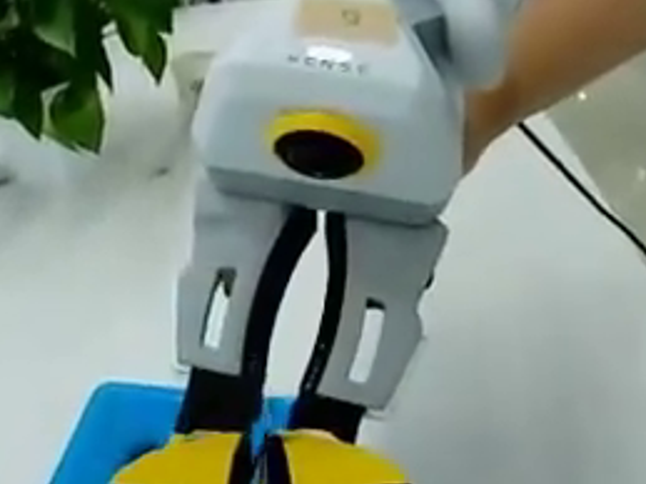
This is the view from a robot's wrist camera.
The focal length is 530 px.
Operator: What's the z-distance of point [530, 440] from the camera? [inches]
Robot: 11.1 inches
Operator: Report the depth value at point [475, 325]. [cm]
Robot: 36.5 centimetres
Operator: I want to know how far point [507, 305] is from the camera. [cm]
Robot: 37.8 centimetres
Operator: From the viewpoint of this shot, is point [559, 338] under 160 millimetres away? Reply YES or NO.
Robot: NO
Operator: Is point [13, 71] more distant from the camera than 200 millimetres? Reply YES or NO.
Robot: YES
